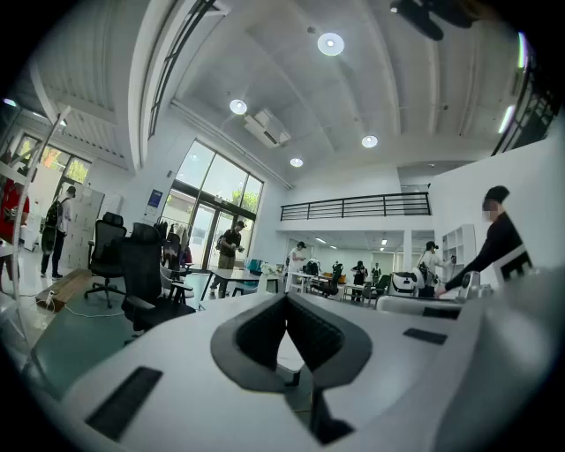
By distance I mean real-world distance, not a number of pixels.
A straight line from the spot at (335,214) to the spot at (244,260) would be 377 cm long.
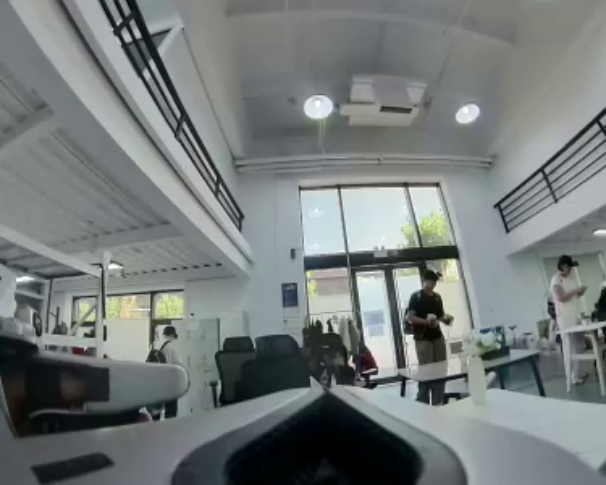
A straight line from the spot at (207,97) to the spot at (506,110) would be 587 cm long.
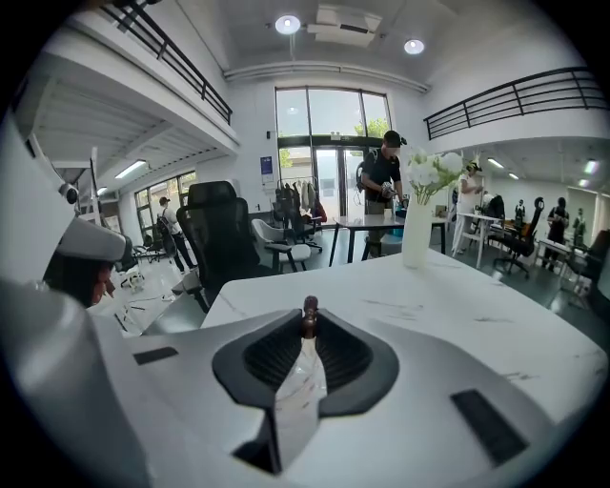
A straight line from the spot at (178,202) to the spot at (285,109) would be 427 cm long.
